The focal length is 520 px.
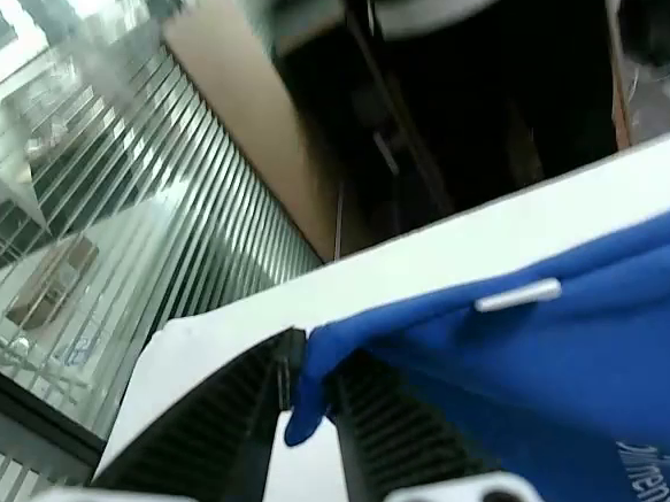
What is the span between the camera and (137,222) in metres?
0.997

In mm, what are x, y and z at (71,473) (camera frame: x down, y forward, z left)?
(272, 633, 321)

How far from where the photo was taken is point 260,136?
1790mm

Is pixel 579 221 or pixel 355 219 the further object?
pixel 355 219

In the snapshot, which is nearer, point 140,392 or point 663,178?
point 663,178

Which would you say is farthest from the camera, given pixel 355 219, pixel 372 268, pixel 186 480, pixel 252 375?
pixel 355 219

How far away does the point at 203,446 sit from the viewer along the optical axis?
88 millimetres

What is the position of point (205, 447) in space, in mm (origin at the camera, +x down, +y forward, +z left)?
(33, 88, 22)

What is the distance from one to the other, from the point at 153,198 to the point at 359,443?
1069mm

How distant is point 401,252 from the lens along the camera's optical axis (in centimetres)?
63.3

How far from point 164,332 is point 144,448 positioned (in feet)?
2.380

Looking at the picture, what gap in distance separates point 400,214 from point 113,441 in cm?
195.5

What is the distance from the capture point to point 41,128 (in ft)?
2.905

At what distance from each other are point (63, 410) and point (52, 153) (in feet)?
1.430

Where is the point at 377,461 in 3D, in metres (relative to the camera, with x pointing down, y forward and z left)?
(0.035, 0.086, -0.007)

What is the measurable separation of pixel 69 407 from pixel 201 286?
0.425 m

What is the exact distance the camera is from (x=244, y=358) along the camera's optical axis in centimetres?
11.2

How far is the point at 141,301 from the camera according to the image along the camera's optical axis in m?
0.915

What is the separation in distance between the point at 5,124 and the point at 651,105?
1741 mm

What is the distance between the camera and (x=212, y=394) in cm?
10.1

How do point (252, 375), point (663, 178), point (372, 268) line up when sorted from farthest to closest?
1. point (372, 268)
2. point (663, 178)
3. point (252, 375)

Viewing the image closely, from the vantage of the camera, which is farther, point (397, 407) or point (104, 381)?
point (104, 381)

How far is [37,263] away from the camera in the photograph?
0.759 m
